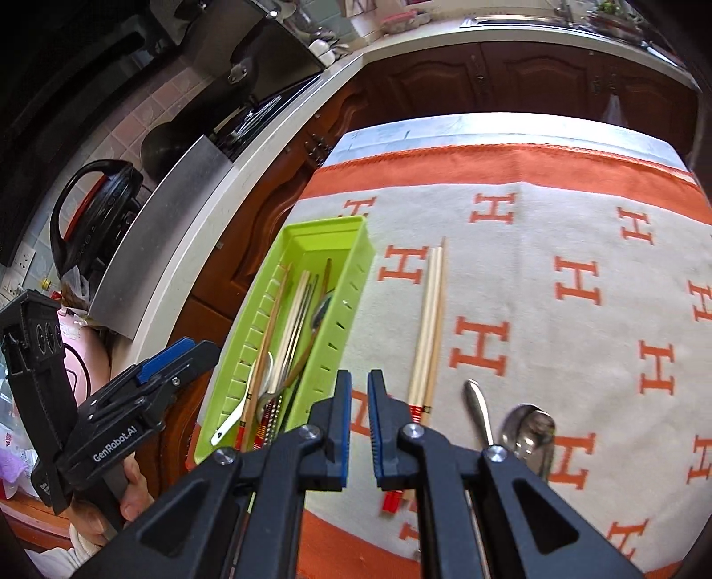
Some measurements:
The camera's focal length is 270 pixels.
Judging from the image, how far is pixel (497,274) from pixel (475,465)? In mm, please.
194 millimetres.
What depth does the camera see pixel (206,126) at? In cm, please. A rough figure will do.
51 centimetres.
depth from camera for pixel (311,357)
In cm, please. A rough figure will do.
21 centimetres.
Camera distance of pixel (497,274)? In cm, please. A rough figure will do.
22 centimetres.
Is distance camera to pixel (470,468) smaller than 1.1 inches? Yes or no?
No.
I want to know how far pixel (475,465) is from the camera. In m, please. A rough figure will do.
0.07 metres.
